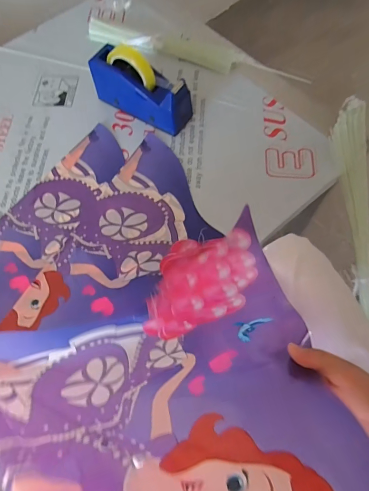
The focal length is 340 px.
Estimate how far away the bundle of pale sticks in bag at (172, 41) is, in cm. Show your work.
Edge pixels: (88, 22), (238, 60)
Actual size ≈ 36.7 cm
Apparent size = √((238 − 88)² + (60 − 22)²) = 155 px
Distance = focal length × actual size ÷ apparent size = 340 × 36.7 ÷ 155 = 80.5 cm
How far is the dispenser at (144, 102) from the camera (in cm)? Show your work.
Edge pixels: (88, 64), (193, 114)
Actual size ≈ 23.2 cm
Apparent size = √((193 − 88)² + (114 − 64)²) = 116 px
Distance = focal length × actual size ÷ apparent size = 340 × 23.2 ÷ 116 = 68.0 cm
